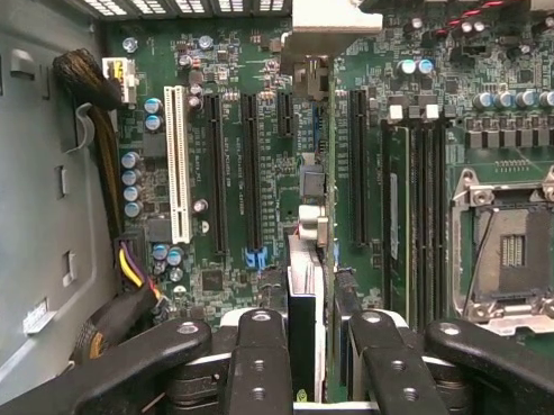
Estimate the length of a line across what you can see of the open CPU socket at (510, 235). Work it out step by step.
Real span ≈ 8.9 cm
Endpoints: (510, 183), (512, 332)
Span in pixels = √((512 − 510)² + (332 − 183)²) = 149 px
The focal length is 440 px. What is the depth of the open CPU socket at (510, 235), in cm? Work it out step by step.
Distance = focal length × real span / span in pixels = 440 × 8.9 / 149 = 26.3 cm
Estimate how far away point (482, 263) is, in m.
0.266
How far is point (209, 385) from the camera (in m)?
0.097
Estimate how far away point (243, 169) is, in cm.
25.4
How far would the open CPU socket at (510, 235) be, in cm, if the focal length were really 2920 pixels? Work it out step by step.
Distance = focal length × real span / span in pixels = 2920 × 8.9 / 149 = 174.4 cm
